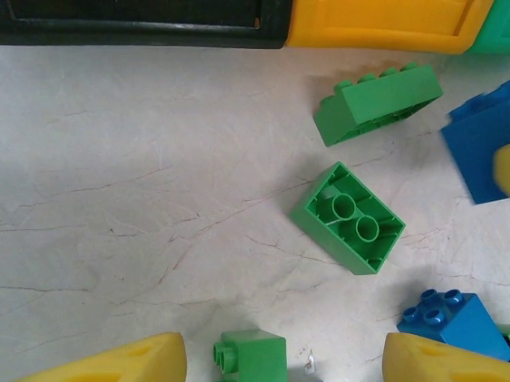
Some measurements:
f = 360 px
Query: If a scanner bar swept this photo starting at its right side, which would it pass over later, the green lego near [338, 212] or the small blue four-stud plastic brick near [503, 117]?
Result: the green lego
Query: If the photo were flipped horizontally, which side would the green lego near [338, 212] be on, right or left?
Result: left
Query: Suppose a caption reads 'the small blue four-stud plastic brick near [503, 117] appears on the right side of the green brick near [360, 108]'. Is the caption in error?
Result: no
Query: If you convert top-origin pixel y to y-up coordinates using y' = height - y, which has the smaller y', the small blue four-stud plastic brick near [503, 117] or the green lego near [338, 212]?
Result: the green lego
